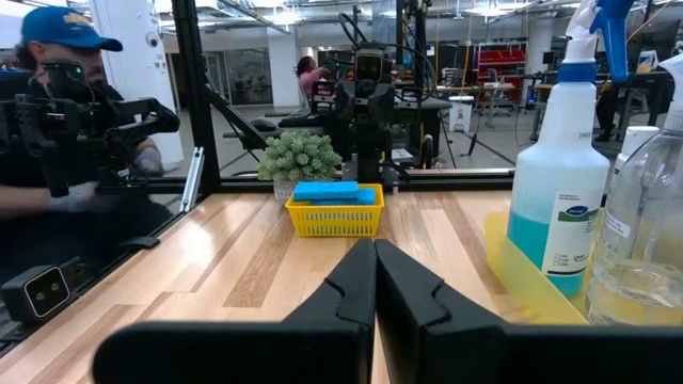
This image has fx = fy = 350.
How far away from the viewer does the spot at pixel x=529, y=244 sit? roughly 38.4 cm
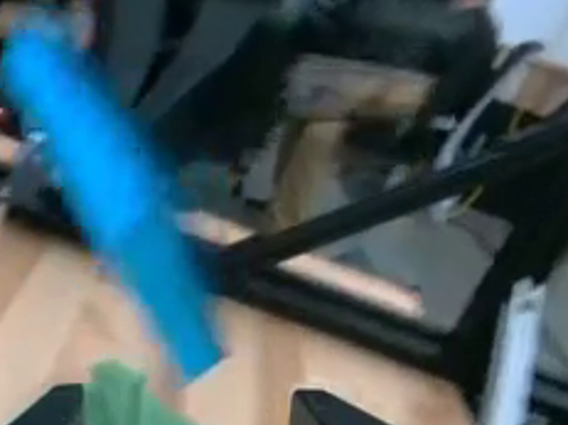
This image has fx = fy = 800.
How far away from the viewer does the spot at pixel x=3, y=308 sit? roughly 55.3 cm
